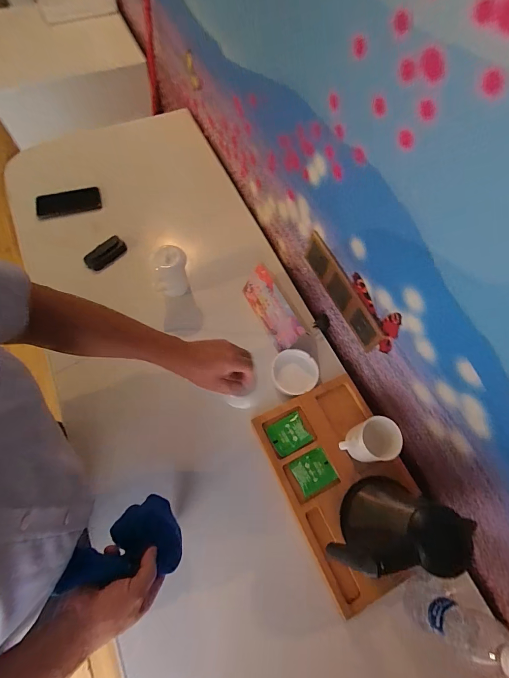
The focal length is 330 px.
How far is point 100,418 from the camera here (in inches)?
26.24

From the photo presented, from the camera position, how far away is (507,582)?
52.6cm

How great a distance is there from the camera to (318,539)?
57.1 centimetres

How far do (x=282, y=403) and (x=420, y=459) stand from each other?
28.4cm

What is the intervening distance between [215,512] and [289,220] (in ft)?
2.111

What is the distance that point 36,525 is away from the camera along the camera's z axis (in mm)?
327

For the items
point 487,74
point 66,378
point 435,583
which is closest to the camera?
point 487,74

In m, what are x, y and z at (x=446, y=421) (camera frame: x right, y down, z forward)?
(0.306, 0.131, 0.518)

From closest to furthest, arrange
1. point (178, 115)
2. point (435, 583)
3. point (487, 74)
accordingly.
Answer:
1. point (487, 74)
2. point (435, 583)
3. point (178, 115)

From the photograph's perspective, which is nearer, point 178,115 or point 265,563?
point 265,563

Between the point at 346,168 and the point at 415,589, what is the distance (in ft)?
2.363

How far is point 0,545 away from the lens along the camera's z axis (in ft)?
0.921

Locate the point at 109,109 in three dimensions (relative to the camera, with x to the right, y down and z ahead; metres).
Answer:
(-0.654, -1.034, 1.472)

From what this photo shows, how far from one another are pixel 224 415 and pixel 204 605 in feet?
1.051

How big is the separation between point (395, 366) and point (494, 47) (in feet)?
1.415

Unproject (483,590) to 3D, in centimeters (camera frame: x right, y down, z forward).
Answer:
(40.5, 44.6, 57.7)

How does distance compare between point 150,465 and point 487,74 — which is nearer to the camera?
point 487,74

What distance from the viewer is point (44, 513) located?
338 millimetres

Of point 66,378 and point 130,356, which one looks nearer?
point 130,356

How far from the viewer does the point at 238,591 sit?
0.552 meters

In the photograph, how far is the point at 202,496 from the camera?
63.2 cm

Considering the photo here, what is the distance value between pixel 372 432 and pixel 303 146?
0.523 m

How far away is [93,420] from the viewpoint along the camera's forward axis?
2.173 ft
